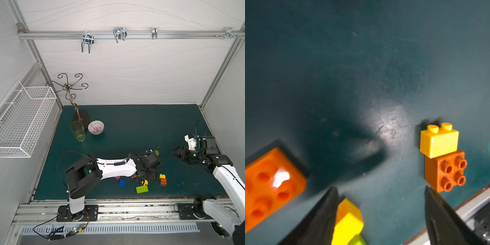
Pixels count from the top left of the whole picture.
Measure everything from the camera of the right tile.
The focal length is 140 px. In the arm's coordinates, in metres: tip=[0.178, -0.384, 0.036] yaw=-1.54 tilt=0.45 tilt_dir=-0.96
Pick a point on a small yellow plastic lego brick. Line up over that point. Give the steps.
Small yellow plastic lego brick: at (348, 221)
Spot straight below the gripper: (371, 174)
Offset right in the image ≈ -0.023 m
Offset up in the image ≈ -0.022 m
Image right, in the arm's axes = (cos(yaw), sin(yaw)) = (cos(-1.54), sin(-1.54)) = (0.031, -1.000)
Image up, in the arm's axes = (-sin(yaw), cos(yaw)) = (1.000, 0.031)
Move = offset right * image right + offset up * image up = -0.023 * (0.031, -1.000) + (-0.022) * (1.000, 0.031) = (-0.023, 0.022) m
New position = tip + move = (0.178, -0.384) + (-0.023, 0.022) = (0.155, -0.362) m
Length of the move = sqrt((-0.023)^2 + 0.022^2) = 0.032 m
Lined up already (within 0.02 m)? 0.032 >= 0.02, so no
